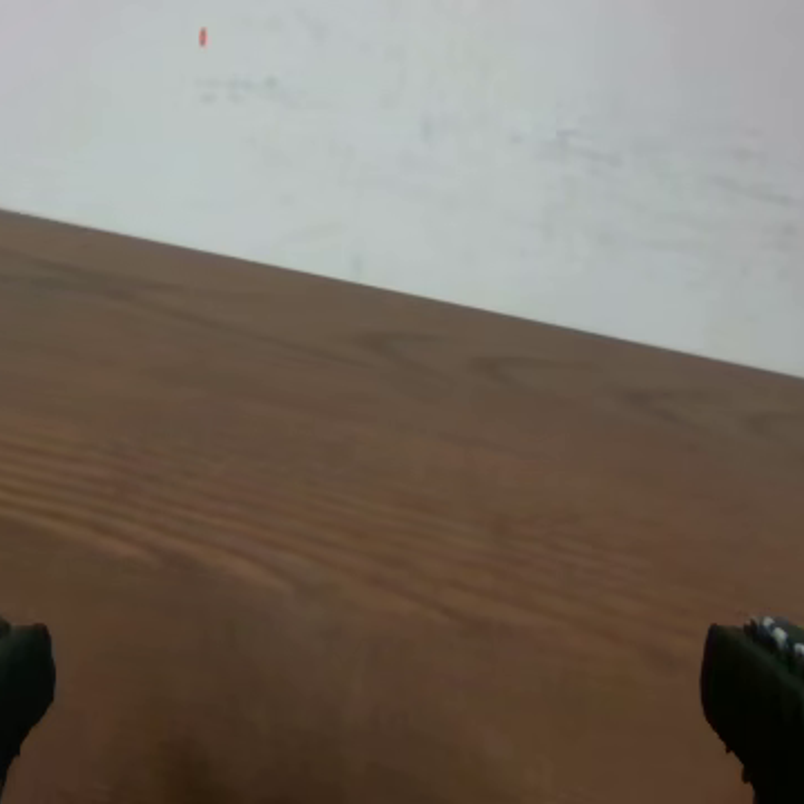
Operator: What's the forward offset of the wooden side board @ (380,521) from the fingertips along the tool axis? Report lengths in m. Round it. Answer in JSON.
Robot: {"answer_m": 0.25}
